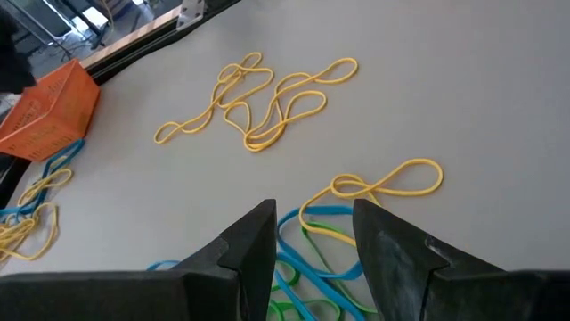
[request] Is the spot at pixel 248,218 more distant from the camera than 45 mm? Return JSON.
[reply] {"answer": true}
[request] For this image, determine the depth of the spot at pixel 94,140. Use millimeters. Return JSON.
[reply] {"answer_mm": 402}
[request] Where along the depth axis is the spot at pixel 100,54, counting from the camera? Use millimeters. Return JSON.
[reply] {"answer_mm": 588}
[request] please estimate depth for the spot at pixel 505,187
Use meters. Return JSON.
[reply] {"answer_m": 0.161}
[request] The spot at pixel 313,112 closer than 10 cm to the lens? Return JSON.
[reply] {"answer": false}
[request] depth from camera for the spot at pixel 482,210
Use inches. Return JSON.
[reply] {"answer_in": 6.3}
